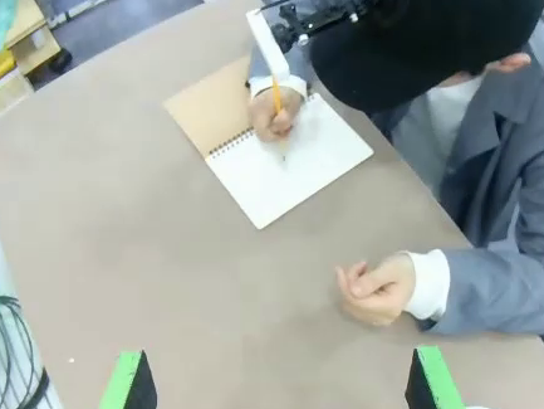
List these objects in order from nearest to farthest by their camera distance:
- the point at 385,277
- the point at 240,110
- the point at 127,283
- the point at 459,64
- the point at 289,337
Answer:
the point at 459,64, the point at 385,277, the point at 289,337, the point at 127,283, the point at 240,110

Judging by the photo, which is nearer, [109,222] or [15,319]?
[109,222]

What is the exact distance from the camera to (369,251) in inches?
23.63

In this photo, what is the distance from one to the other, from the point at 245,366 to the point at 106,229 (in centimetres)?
28.2

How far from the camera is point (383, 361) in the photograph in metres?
0.534

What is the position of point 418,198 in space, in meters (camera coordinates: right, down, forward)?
(0.209, -0.011, 0.631)

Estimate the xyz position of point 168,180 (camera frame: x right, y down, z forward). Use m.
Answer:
(-0.152, -0.037, 0.665)

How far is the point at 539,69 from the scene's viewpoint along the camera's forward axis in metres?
0.496

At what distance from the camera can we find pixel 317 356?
54.3 centimetres

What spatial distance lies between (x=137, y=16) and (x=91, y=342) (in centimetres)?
193.3

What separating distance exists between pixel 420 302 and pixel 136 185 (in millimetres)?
433

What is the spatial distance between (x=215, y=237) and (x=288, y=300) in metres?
0.133

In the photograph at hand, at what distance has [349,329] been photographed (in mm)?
555

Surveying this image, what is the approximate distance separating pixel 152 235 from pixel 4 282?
367 mm

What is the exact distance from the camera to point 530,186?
543mm

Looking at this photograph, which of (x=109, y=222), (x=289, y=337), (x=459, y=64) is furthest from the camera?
(x=109, y=222)

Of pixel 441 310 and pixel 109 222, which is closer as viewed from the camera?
pixel 441 310

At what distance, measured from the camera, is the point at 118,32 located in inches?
80.60

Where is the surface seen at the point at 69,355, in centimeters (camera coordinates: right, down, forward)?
(-28.0, 19.6, 55.8)

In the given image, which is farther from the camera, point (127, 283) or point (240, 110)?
point (240, 110)

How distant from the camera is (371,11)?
1.345 ft

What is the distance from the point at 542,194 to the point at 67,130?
28.95 inches

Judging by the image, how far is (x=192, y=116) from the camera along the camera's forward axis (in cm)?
71.4
